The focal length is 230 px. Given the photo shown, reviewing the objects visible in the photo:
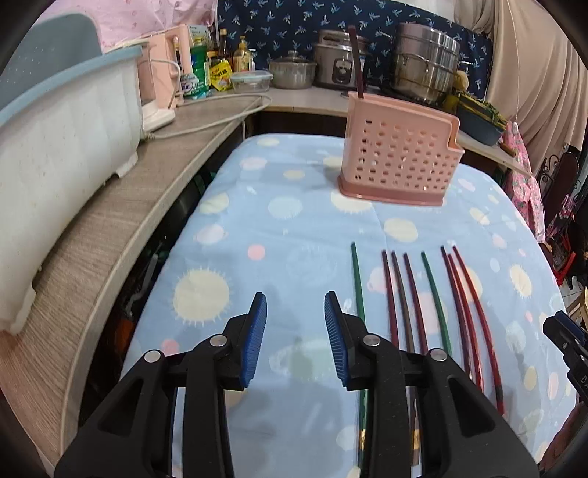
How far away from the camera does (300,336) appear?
0.188 m

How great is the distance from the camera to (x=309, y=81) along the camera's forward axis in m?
0.710

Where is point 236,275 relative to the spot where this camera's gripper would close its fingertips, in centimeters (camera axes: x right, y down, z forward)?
(-6.1, 0.4, 9.8)

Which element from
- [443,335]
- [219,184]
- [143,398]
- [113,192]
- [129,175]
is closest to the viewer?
[143,398]

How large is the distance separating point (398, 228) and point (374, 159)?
0.099m

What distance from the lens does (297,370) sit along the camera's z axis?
16.7cm

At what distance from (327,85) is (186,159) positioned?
72.9cm

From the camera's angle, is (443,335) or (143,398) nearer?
(143,398)

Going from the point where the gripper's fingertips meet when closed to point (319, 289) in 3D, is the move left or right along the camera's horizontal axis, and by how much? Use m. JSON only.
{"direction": "right", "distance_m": 0.025}

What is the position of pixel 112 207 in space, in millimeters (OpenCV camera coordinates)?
(-219, -37, 203)

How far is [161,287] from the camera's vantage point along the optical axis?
0.213 meters

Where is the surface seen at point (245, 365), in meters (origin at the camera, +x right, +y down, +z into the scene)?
(-0.018, 0.045, 0.070)

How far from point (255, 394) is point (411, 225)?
0.278 metres

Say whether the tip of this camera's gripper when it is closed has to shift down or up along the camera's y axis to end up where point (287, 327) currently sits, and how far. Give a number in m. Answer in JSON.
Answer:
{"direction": "down", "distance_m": 0.046}

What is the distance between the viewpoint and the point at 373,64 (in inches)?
33.48

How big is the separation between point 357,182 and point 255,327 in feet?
0.883

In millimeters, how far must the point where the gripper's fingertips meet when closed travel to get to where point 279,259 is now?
116

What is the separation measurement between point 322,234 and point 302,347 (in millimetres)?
137

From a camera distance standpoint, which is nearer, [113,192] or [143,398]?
[143,398]

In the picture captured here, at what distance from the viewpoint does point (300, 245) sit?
0.258m

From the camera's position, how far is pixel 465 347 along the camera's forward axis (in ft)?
0.548

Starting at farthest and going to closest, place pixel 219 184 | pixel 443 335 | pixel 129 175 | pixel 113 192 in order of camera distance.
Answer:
pixel 219 184 > pixel 129 175 > pixel 113 192 > pixel 443 335

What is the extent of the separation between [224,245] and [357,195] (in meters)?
0.199

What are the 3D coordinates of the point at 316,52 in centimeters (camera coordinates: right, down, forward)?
(8.3, -72.8, 66.3)

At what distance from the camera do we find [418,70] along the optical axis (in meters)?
0.544

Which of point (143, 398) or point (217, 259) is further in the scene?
point (217, 259)

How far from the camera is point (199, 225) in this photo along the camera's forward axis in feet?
0.905
